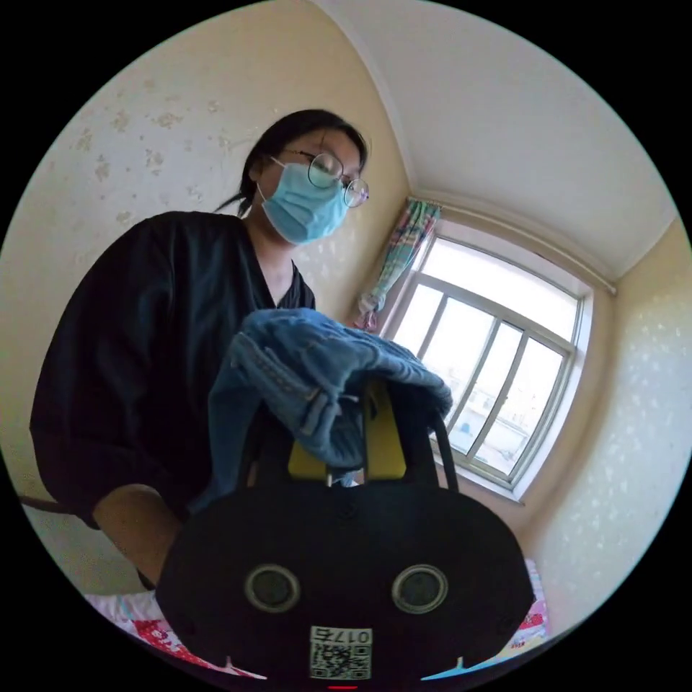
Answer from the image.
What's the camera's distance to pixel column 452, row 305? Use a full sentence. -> Seen from the camera, pixel column 452, row 305 lies at a depth of 226.1 cm.
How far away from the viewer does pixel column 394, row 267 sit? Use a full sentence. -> The estimated depth of pixel column 394, row 267 from the camera is 222.6 cm.
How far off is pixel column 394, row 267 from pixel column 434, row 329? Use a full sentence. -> A straight line from pixel column 434, row 329 to pixel column 394, row 267 would be 89.1 cm long.
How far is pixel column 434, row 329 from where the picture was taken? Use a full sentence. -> Pixel column 434, row 329 appears at a camera distance of 231.3 cm.
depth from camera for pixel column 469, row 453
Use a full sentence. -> From the viewpoint of this photo, pixel column 469, row 453 is 192.1 cm away.
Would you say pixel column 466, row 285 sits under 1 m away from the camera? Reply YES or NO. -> NO
